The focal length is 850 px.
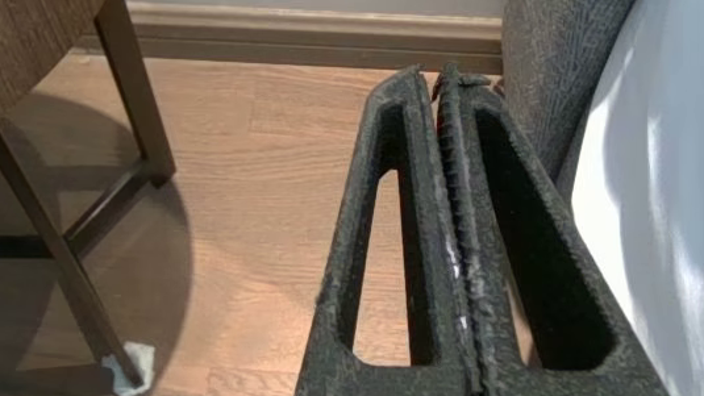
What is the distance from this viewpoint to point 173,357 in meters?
0.775

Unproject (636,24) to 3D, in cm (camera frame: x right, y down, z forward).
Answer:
(15.0, -9.2, 43.9)

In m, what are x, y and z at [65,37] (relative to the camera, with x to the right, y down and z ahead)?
(-0.139, -0.078, 0.403)

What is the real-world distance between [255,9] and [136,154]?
0.654ft

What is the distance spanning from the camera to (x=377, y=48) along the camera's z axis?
91.5 cm

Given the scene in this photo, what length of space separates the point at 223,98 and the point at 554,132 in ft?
1.494

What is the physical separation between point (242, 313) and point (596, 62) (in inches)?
16.89

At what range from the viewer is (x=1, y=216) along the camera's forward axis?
84.4 centimetres

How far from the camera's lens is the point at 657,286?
37.3 cm

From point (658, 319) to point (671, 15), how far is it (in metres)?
0.133

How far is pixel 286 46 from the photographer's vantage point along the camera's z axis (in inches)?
36.66

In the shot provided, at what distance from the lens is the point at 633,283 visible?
416mm

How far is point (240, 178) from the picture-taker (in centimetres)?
87.9

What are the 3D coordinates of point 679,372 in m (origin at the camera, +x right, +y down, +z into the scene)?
(0.130, 0.068, 0.344)

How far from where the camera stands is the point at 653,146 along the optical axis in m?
0.378

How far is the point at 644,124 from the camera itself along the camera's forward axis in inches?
15.66

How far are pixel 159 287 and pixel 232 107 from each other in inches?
8.94

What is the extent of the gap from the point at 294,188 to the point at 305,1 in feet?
0.647
